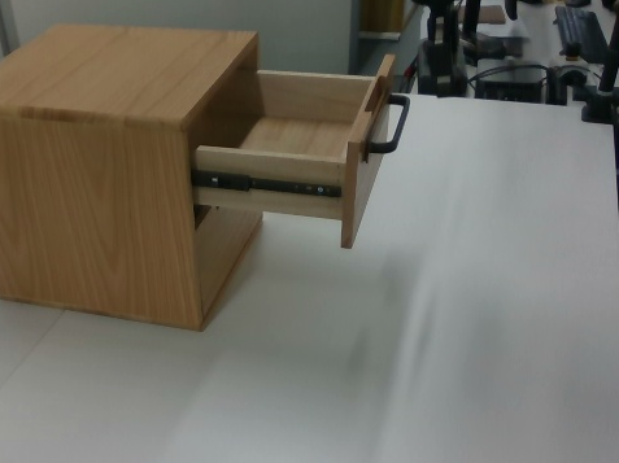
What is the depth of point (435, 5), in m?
0.959
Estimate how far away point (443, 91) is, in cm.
103.6
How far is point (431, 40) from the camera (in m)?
0.962
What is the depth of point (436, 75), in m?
1.034
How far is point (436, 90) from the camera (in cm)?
104.5
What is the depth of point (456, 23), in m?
0.980
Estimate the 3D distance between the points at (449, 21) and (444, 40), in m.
0.040
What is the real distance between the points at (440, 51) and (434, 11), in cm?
4.8
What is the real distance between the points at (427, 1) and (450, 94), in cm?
13.3
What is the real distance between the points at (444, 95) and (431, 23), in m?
0.110
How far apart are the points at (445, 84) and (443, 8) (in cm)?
10.6
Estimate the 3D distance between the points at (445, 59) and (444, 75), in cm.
4.5
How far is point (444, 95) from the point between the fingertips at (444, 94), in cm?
1.0
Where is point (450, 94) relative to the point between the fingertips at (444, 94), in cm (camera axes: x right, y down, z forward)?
0.5, 0.3, -1.3
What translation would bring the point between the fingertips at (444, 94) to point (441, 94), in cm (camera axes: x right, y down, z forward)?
-0.8, 0.4, -1.5
